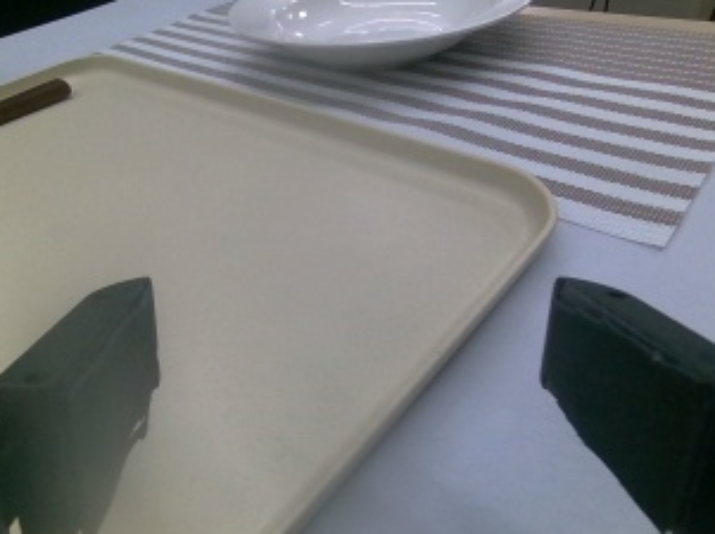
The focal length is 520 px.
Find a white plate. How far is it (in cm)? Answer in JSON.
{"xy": [431, 20], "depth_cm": 38.4}
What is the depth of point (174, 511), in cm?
12.8
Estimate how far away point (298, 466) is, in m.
0.133
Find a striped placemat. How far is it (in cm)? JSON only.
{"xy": [599, 103], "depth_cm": 27.3}
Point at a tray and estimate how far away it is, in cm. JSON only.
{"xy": [331, 240], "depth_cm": 20.6}
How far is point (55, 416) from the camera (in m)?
0.062
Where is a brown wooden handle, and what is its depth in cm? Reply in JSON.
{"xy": [43, 96], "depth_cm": 35.3}
